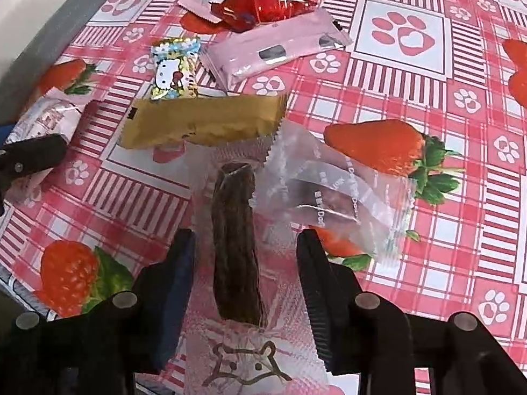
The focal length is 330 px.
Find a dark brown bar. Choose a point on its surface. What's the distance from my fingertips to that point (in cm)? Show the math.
Where the fingertips would meet: pixel (249, 244), depth: about 12.9 cm
Dark brown bar: pixel (236, 242), depth: about 12.4 cm
Ahead = object depth - fingertip depth = 12.4 - 12.9 = -0.5 cm
Right of the fingertips: about -0.5 cm
Down from the fingertips: about -0.2 cm
Distance = sqrt(ahead^2 + right^2 + down^2) = sqrt((-0.5)^2 + (-0.5)^2 + (-0.2)^2) = 0.7 cm
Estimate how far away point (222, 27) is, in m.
0.236
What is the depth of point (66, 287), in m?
0.158
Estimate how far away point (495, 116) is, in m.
0.167
